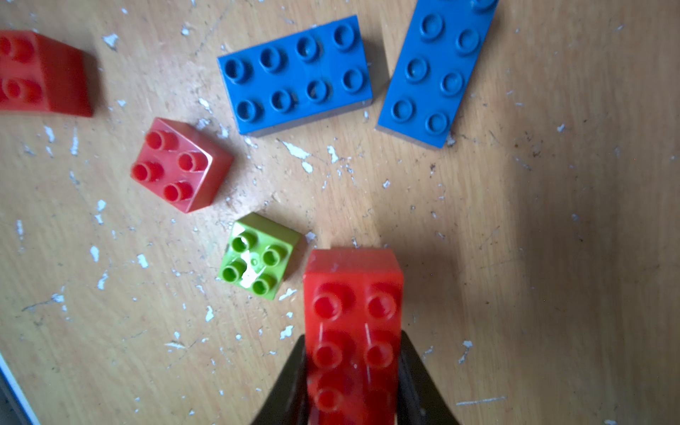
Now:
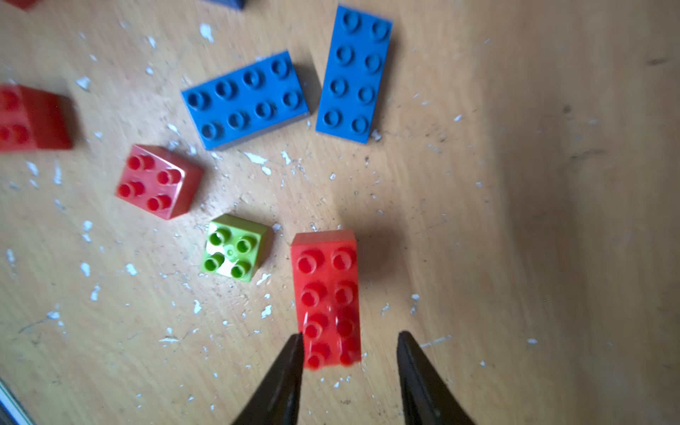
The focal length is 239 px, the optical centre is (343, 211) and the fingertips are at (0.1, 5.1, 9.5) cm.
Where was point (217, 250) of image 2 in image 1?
[239, 256]
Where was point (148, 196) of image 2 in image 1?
[166, 181]
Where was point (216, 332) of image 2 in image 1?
[227, 345]
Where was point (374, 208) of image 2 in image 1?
[433, 229]
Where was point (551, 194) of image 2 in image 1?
[672, 242]
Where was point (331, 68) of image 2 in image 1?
[411, 43]
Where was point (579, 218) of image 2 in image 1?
out of view
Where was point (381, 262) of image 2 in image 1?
[432, 296]
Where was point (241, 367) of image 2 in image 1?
[250, 389]
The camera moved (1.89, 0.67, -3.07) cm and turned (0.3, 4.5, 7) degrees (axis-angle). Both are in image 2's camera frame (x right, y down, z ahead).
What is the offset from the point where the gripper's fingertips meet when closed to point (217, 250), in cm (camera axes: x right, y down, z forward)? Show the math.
Same point in image 1: (239, 256)
Lens distortion: small
Corrected for the turn = (239, 256) rotated by (-0.3, -4.5, -7) degrees = (222, 273)
Shift in y = 273 - 250 = 23 px
Pixels from centre = 273 - 211 = 62 px
Depth = (focal length × move down - pixels from centre × move ahead) / shift = (239 × 0.67 - 62 × (-3.07)) / 23 = (160.13 - (-190.34)) / 23 = 350.47 / 23 = 15.2 cm
Right of the camera ≈ -8.1 cm
Down from the camera ≈ 2.3 cm
Offset = (right, down, depth) - fingertips = (-8.1, 2.3, 15.2) - (0.1, 5.1, 9.5) = (-8.2, -2.8, 5.7) cm
Is that point where the fingertips would close? no
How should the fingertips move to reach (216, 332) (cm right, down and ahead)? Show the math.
Same point in image 1: (227, 345)
Lens distortion: small
Corrected for the turn = (227, 345) rotated by (-0.3, -4.5, -7) degrees = (221, 367)
Shift in y = 367 - 332 = 35 px
Pixels from centre = 367 - 211 = 156 px
Depth = (focal length × move down - pixels from centre × move ahead) / shift = (239 × 0.67 - 156 × (-3.07)) / 35 = (160.13 - (-478.92)) / 35 = 639.05 / 35 = 18.3 cm
Right of the camera ≈ -9.8 cm
Down from the camera ≈ 8.7 cm
Offset = (right, down, depth) - fingertips = (-9.8, 8.7, 18.3) - (0.1, 5.1, 9.5) = (-9.9, 3.6, 8.8) cm
Is that point where the fingertips would close? no
